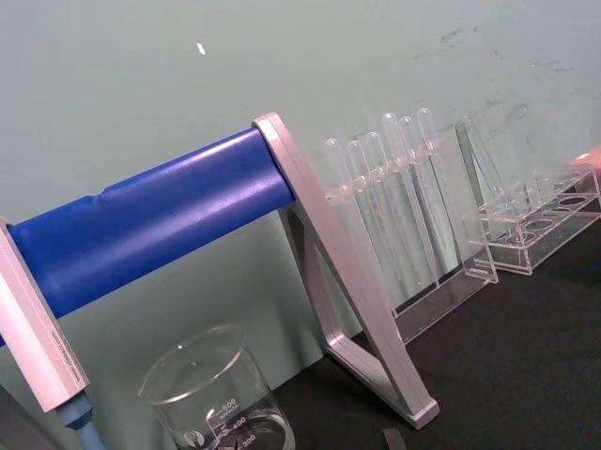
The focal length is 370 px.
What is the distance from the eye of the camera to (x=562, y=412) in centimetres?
30.4

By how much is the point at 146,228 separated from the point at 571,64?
2.522 feet

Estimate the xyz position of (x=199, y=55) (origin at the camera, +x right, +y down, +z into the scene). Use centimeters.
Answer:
(-11.7, -18.7, 42.0)

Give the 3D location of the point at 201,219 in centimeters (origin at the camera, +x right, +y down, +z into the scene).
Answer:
(-7.5, 0.0, 27.4)

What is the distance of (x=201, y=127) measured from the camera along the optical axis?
1.392ft

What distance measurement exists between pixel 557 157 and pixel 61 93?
29.84 inches

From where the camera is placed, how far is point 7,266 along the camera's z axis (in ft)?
0.694

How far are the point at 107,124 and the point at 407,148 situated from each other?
366 mm

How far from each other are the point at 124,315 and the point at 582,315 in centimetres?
48.8

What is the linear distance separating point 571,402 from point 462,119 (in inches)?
15.88

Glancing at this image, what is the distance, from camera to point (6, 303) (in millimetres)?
206

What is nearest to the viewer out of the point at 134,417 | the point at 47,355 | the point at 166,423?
the point at 47,355

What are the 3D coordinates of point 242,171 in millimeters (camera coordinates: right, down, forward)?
(-46, -38, 288)

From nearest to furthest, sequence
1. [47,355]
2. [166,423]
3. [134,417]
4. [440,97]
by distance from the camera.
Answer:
[47,355]
[166,423]
[134,417]
[440,97]

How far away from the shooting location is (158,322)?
414 mm

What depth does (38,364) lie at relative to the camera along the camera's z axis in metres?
0.211

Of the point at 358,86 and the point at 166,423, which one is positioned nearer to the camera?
the point at 166,423

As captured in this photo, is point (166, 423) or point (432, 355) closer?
point (166, 423)

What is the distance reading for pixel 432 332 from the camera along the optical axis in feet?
1.454

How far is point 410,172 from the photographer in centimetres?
51.4

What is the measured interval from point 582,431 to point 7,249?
0.424 m

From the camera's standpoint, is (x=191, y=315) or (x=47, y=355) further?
(x=191, y=315)

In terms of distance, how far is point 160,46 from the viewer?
0.404 m
